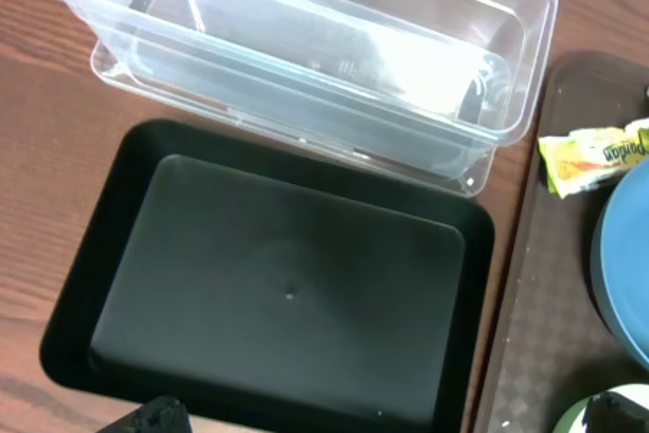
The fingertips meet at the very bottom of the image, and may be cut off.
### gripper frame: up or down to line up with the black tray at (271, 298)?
down

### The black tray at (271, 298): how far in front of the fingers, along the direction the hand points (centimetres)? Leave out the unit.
22.3

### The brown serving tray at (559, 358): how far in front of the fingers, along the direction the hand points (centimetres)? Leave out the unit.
22.0

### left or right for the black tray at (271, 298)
left

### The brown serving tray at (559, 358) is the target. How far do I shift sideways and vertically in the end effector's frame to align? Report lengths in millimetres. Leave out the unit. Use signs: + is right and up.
+135, -161

